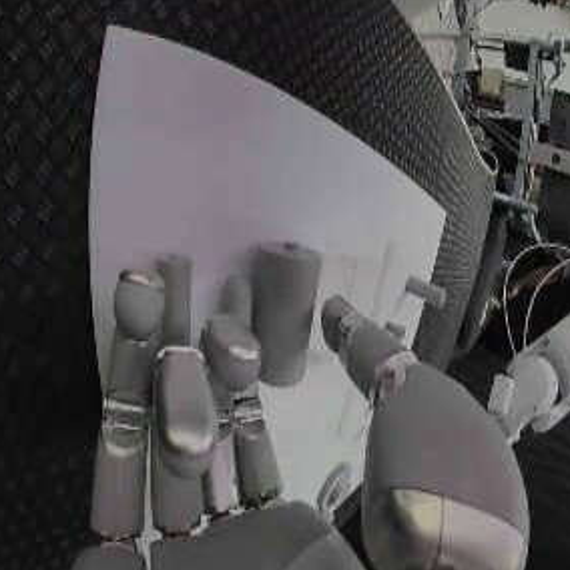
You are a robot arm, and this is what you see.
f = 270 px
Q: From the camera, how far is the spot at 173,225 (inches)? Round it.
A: 4 in
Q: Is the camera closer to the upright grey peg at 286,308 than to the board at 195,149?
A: no
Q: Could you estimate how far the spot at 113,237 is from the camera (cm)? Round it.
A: 9 cm
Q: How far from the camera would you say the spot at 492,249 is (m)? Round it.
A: 1.17 m
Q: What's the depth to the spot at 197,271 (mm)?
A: 123 mm
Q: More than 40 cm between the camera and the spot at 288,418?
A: no
